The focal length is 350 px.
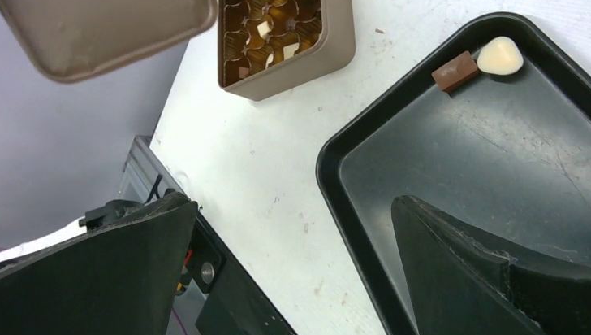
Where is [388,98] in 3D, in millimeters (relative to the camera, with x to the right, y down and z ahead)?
(93, -68, 348)

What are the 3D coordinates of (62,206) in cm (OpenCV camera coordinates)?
(-48.2, 8.0, 73.0)

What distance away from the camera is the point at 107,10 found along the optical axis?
0.29 m

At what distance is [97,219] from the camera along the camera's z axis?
0.47m

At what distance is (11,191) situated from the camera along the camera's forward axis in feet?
2.15

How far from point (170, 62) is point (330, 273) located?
54.4 cm

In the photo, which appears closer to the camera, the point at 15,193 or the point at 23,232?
the point at 15,193

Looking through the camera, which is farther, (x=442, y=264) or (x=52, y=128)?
(x=52, y=128)

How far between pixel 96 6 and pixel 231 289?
0.38m

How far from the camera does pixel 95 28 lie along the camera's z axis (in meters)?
0.29

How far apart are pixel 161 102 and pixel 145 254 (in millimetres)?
703

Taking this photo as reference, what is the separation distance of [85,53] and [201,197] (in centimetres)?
31.3

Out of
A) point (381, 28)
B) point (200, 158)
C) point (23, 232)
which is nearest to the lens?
point (381, 28)

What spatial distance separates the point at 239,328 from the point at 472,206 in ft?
1.11

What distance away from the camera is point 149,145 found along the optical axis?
2.403 feet

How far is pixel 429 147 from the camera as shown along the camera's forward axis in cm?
33.5

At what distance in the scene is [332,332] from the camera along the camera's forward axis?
38.4cm

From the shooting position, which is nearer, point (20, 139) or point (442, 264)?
point (442, 264)

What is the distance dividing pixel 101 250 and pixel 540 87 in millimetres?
324

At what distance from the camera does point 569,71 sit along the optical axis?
0.25m

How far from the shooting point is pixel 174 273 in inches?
5.13

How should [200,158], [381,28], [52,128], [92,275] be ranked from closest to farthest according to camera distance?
[92,275] < [381,28] < [200,158] < [52,128]

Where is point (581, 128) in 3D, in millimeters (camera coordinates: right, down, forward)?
(215, -29, 259)
